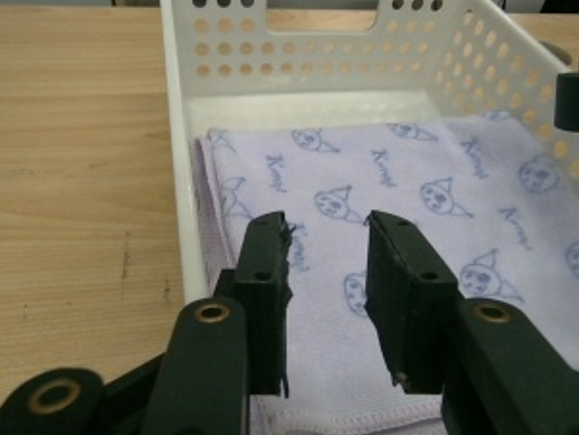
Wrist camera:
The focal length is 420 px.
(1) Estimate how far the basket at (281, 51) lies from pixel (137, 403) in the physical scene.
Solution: The basket at (281, 51) lies at a distance from pixel (137, 403) of about 27.0cm.
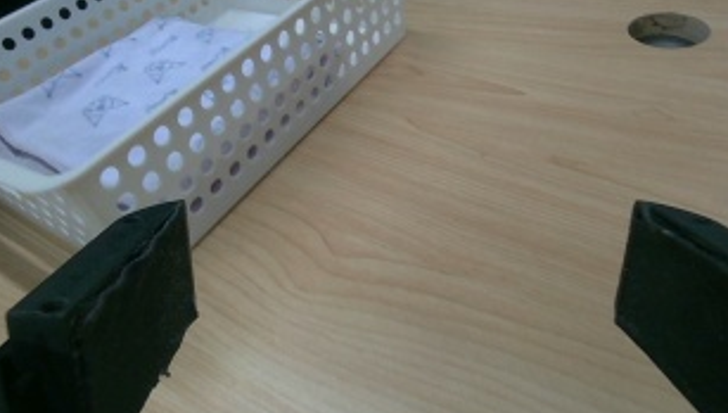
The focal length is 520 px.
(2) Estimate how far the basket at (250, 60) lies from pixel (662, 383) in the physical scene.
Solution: The basket at (250, 60) lies at a distance from pixel (662, 383) of about 23.1cm.
